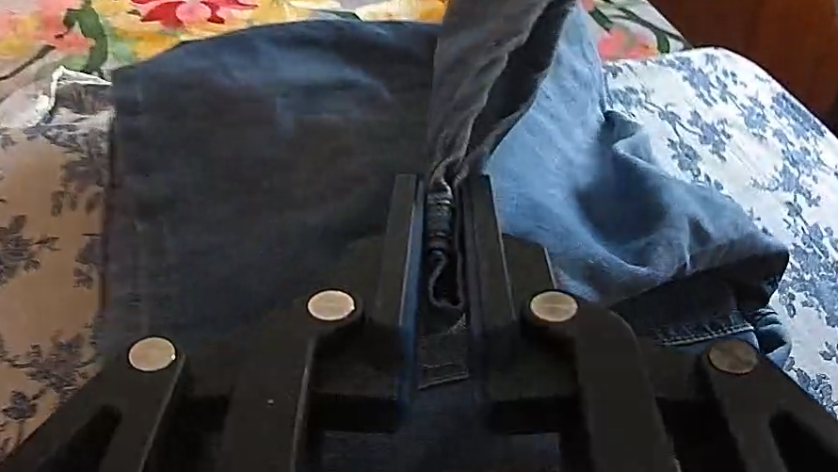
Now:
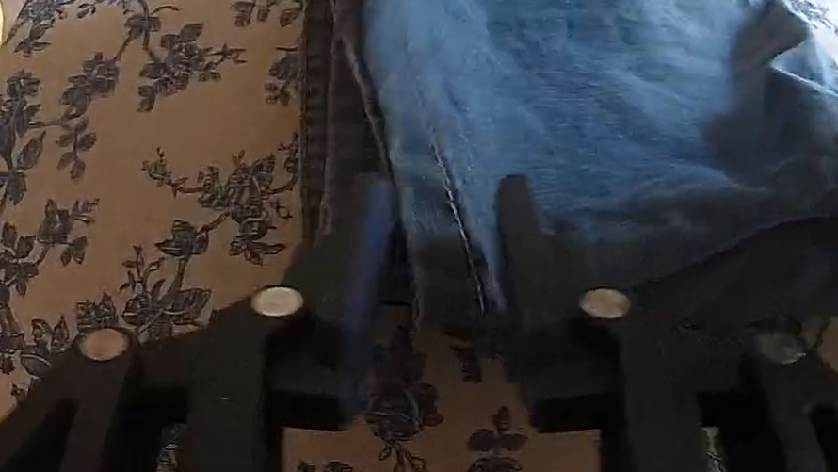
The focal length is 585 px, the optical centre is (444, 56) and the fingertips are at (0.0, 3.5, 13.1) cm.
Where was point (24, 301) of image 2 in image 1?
out of view
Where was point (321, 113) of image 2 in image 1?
[114, 294]
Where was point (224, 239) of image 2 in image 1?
[47, 405]
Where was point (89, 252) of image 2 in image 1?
out of view
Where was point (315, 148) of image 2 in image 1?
[111, 326]
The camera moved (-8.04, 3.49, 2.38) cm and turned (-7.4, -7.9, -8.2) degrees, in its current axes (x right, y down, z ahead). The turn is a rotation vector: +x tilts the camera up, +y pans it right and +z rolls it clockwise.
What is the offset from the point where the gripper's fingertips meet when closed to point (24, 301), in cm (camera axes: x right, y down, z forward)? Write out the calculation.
In image 1: out of view, so can't triangulate
Estimated depth: about 14.2 cm
Right of the camera: about -13.7 cm
Down from the camera: about 8.0 cm
From the fingertips = (right, down, depth) - fingertips = (-13.7, 8.0, 14.2) - (0.0, 3.5, 13.1) = (-13.7, 4.5, 1.1) cm
Between the fingers? no
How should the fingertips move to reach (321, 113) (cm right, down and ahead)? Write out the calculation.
In image 1: (114, 294)
Lens distortion: too large to triangulate
Estimated depth: about 22.3 cm
Right of the camera = (x - centre x) * depth / focal length = (321 - 444) * 22.3 / 585 = -4.7 cm
Down from the camera = (y - centre y) * depth / focal length = (113 - 56) * 22.3 / 585 = 2.2 cm
From the fingertips = (right, down, depth) - fingertips = (-4.7, 2.2, 22.3) - (0.0, 3.5, 13.1) = (-4.7, -1.3, 9.2) cm
Between the fingers? no
